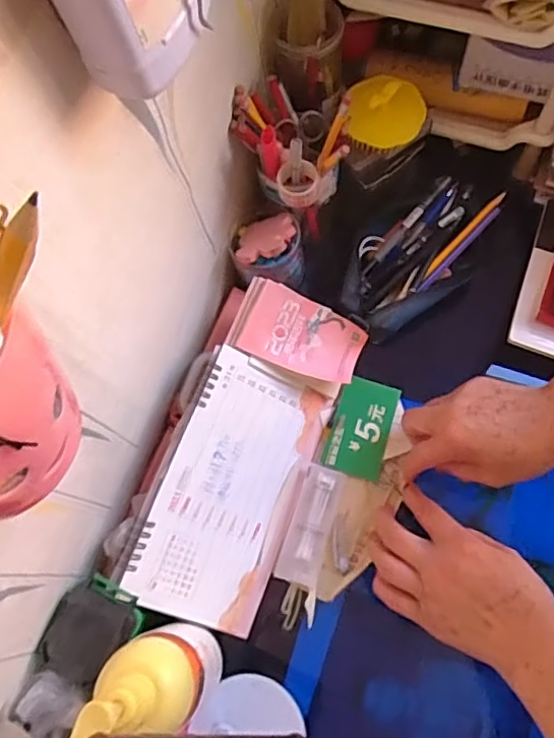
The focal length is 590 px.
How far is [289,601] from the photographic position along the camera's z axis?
1.760ft

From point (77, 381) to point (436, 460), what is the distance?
11.34 inches

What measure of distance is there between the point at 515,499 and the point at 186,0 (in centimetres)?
47.9

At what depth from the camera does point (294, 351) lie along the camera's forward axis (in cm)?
54.4

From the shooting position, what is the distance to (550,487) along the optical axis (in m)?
0.544

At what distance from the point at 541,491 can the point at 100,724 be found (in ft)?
1.319

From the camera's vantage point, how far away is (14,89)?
0.262m

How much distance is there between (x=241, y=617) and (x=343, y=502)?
129 mm

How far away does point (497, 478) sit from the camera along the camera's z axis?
18.72 inches

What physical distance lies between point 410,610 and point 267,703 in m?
0.143

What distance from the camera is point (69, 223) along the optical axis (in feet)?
1.100

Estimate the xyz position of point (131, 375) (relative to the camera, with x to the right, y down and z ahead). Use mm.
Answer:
(-108, 1, 467)

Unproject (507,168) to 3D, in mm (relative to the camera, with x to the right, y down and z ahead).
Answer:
(263, -229, 633)

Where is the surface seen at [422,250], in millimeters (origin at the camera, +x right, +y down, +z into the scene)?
(148, -121, 573)

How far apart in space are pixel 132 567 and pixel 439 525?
0.814 ft

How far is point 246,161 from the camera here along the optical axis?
0.533 m

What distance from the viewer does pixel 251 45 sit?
0.466 metres

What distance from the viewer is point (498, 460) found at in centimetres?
45.9
